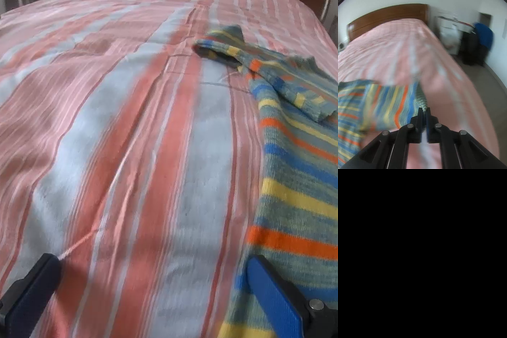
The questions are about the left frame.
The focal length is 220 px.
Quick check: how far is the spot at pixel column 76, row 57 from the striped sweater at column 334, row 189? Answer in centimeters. 25.2cm.
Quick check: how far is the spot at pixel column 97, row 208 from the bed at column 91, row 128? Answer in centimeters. 5.3cm.
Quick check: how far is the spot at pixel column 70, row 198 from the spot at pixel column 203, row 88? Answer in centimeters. 13.1cm.
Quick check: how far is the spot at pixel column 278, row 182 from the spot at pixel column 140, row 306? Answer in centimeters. 9.8cm.
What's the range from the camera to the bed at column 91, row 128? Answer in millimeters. 126mm.
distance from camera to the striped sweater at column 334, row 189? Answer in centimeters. 12.5cm.
